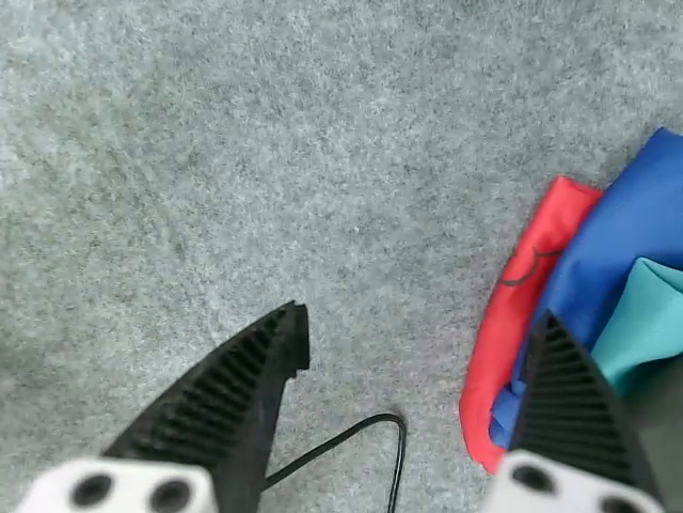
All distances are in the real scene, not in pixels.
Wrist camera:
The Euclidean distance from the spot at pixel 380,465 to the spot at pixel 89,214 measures 19.5 cm.
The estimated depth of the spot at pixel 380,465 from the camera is 26.3 cm.
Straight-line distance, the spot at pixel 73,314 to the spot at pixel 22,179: 6.8 cm.
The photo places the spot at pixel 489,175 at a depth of 21.9 cm.
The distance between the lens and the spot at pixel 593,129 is 21.4 cm.
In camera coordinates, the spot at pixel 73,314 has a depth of 23.8 cm.
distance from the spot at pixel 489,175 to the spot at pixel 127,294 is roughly 17.9 cm
